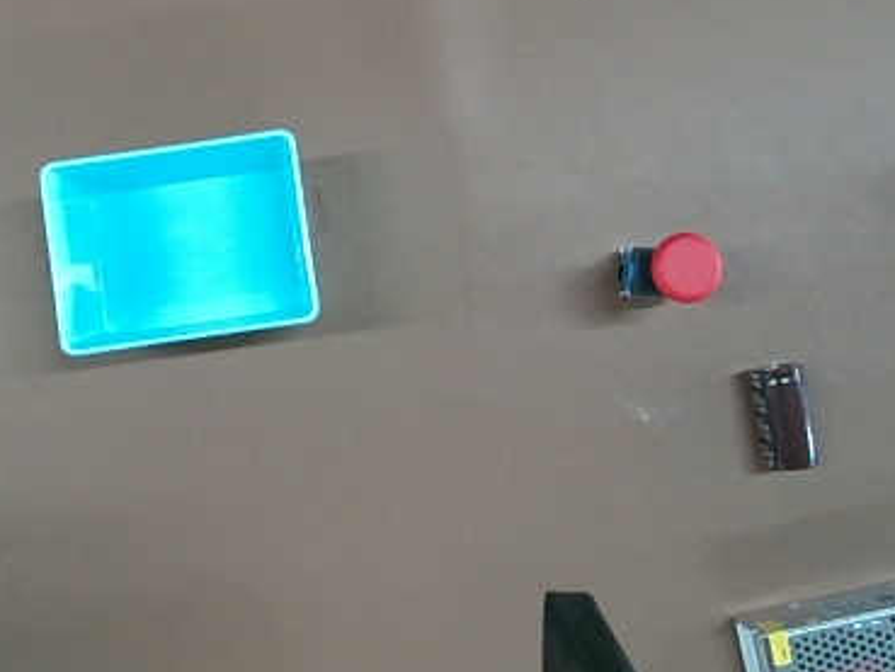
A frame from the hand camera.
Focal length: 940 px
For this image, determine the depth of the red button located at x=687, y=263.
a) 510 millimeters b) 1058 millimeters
a
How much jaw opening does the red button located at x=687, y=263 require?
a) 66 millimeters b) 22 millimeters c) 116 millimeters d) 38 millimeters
d
